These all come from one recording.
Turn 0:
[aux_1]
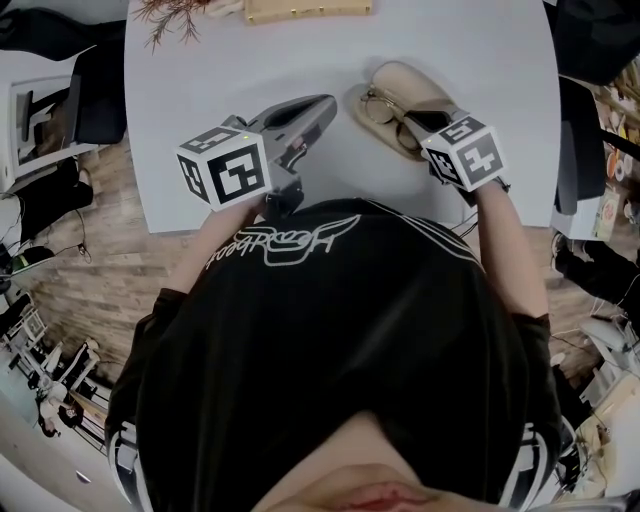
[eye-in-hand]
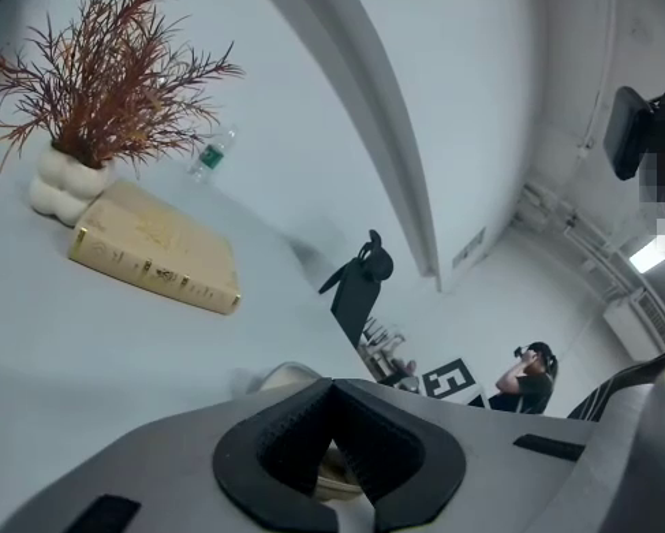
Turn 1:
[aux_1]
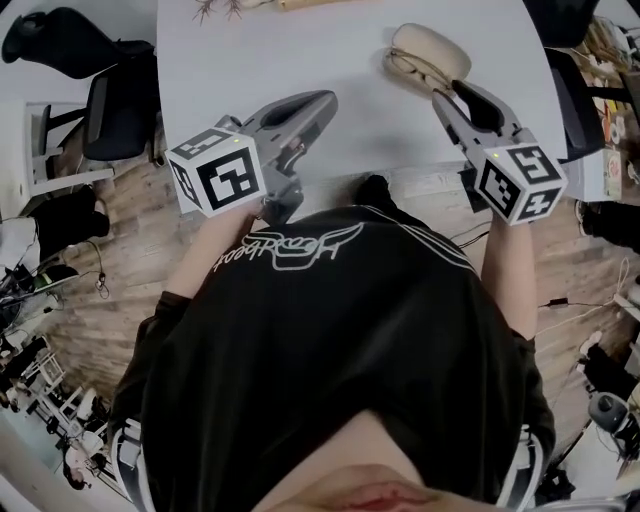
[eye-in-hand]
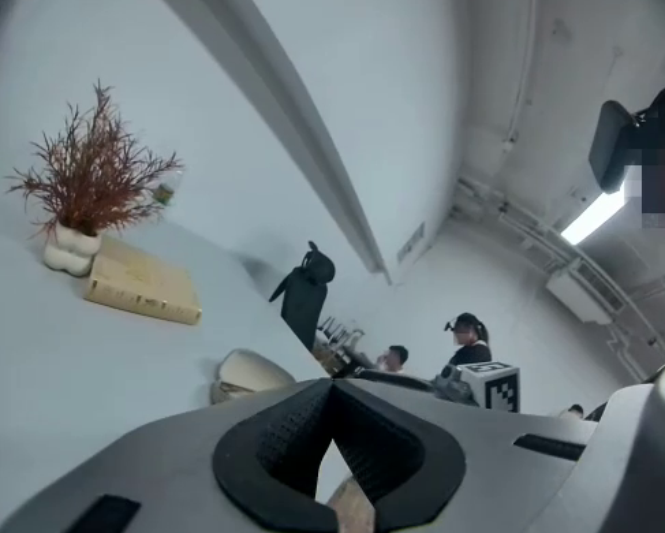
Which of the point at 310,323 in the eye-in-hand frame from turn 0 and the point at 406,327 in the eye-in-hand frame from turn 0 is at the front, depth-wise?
the point at 310,323 in the eye-in-hand frame from turn 0
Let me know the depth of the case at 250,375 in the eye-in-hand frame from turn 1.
33.4 centimeters
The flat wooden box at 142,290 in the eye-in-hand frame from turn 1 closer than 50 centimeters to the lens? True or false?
true
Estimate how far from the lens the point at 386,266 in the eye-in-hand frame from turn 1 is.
237.3 centimeters
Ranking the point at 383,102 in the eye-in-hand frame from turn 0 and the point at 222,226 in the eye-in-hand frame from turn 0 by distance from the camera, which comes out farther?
the point at 383,102 in the eye-in-hand frame from turn 0
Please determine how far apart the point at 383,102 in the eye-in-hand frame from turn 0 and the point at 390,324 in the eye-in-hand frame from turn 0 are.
246.7 centimeters
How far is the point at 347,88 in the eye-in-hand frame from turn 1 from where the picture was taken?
74.4 centimeters
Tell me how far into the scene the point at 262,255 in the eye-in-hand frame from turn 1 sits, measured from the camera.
121.1 centimeters
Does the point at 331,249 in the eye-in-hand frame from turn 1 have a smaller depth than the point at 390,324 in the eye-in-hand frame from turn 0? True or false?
true
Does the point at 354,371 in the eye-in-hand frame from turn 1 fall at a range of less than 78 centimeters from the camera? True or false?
false
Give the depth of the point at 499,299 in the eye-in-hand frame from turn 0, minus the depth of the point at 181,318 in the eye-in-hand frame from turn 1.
193.4 centimeters
